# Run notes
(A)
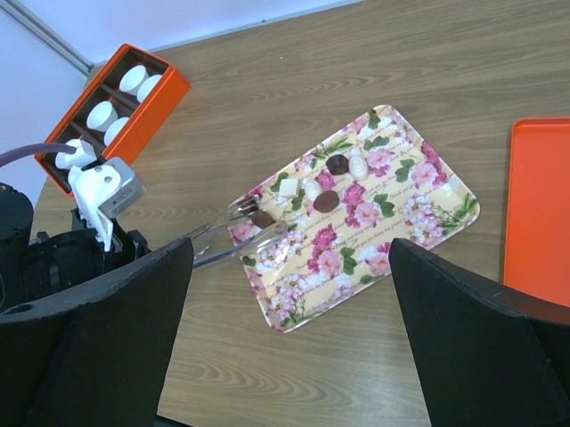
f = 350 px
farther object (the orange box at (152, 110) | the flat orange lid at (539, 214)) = the orange box
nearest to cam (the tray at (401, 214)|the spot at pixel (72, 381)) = the spot at pixel (72, 381)
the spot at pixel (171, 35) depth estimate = 78.7cm
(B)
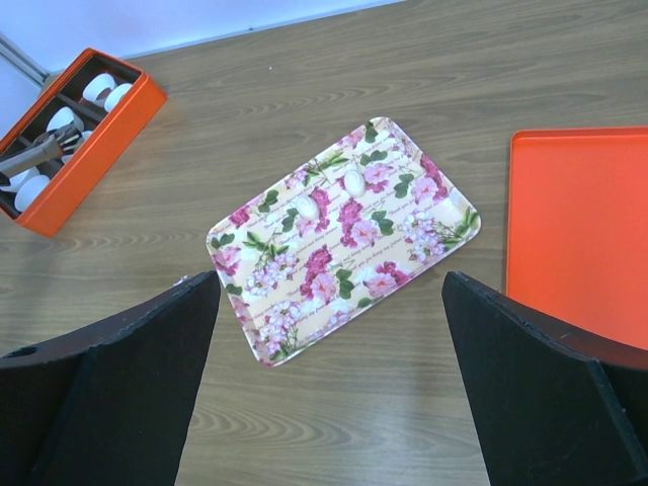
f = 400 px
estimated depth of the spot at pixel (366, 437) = 39.6cm
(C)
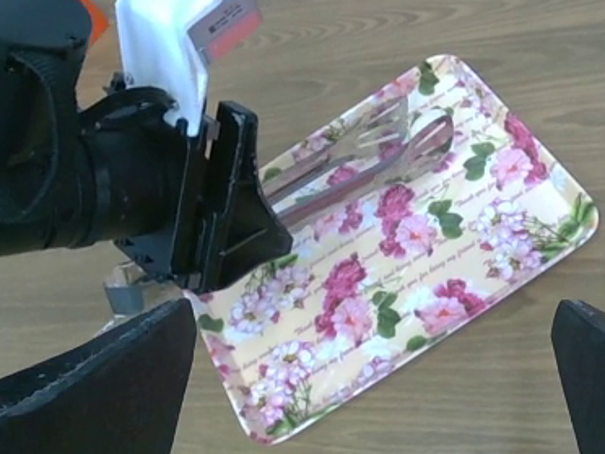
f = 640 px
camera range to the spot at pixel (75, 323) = 57.6cm
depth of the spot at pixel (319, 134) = 54.9cm
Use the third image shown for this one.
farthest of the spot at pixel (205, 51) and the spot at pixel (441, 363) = the spot at pixel (441, 363)
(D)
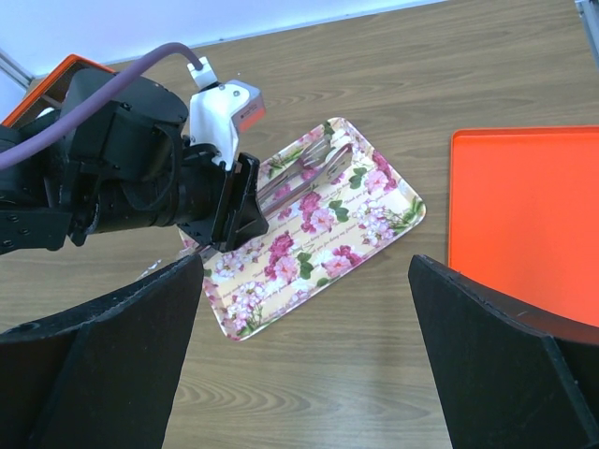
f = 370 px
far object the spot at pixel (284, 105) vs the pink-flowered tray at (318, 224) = the spot at pixel (284, 105)
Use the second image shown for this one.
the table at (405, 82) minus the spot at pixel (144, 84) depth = -10.0cm
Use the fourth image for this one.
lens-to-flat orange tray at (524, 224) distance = 42.0cm
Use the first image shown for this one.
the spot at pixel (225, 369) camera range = 46.3cm
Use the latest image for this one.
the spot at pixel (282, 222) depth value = 50.6cm
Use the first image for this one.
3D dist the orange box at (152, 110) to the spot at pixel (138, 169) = 11.7cm
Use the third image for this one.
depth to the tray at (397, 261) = 47.8cm
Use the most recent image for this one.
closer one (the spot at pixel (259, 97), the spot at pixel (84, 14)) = the spot at pixel (259, 97)
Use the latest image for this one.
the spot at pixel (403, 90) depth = 55.0cm
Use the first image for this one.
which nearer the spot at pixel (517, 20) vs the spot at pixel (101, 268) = the spot at pixel (101, 268)
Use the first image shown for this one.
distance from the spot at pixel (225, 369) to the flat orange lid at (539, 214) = 42.5cm
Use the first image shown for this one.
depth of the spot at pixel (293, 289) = 46.3cm
